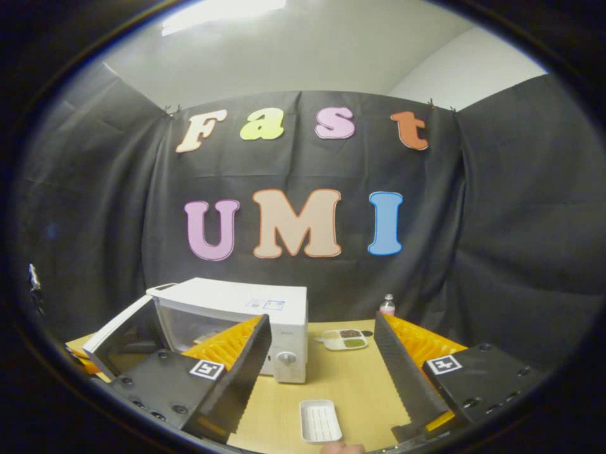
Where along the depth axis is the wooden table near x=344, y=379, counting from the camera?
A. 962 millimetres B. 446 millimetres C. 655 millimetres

B

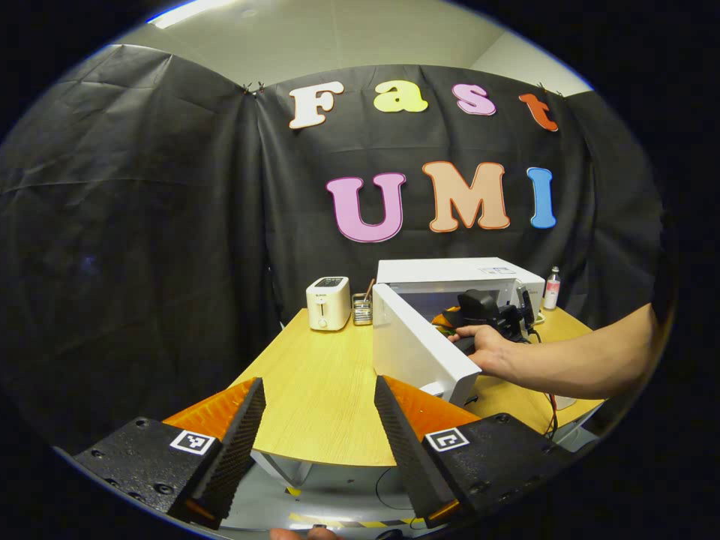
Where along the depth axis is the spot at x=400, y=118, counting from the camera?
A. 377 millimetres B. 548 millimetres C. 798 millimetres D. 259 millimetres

C

